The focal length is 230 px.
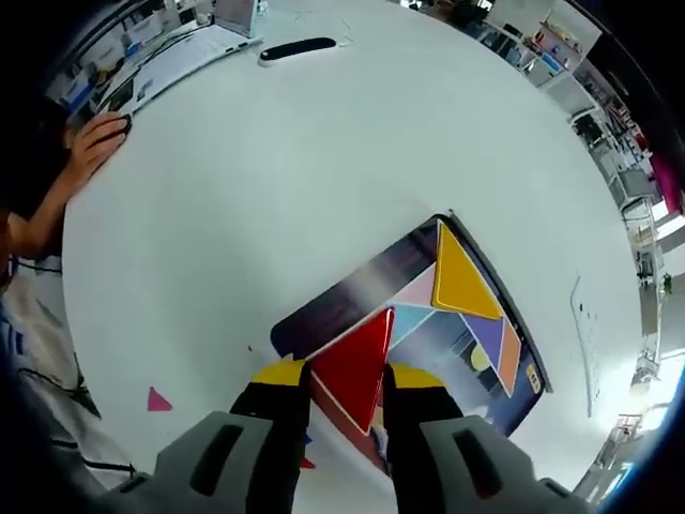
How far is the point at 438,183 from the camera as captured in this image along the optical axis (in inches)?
7.14

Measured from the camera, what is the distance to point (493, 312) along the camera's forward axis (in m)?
0.137

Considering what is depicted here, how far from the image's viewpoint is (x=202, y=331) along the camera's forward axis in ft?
0.446

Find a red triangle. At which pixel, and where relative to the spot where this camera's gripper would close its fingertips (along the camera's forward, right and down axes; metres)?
[353,366], offset (-0.007, -0.007, 0.007)

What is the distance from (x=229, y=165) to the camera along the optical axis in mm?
169

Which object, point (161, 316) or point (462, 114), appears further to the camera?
point (462, 114)

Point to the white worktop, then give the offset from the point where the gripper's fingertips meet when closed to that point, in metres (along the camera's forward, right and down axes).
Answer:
(268, 193), offset (0.037, -0.072, -0.106)

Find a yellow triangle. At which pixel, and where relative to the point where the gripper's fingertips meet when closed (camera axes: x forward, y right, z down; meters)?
(462,276), offset (0.015, 0.070, -0.043)

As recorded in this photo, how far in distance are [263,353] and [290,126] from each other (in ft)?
0.629

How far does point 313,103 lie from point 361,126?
61mm

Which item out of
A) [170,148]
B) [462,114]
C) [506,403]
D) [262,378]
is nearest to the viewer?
[262,378]

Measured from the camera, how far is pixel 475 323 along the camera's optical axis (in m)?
0.134

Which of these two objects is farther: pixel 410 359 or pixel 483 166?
pixel 483 166

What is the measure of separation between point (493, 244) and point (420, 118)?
0.152 meters

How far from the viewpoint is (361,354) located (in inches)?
4.83

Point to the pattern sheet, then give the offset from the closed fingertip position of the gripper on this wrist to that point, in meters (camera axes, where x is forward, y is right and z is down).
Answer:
(428,321), offset (0.006, 0.041, -0.015)

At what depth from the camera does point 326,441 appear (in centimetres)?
10.7

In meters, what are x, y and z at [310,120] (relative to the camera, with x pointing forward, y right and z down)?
(0.188, -0.034, -0.133)

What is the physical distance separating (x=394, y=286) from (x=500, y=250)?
11.8 cm

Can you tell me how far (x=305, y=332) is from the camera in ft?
0.415

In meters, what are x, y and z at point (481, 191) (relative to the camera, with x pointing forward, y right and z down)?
(0.186, 0.131, -0.066)
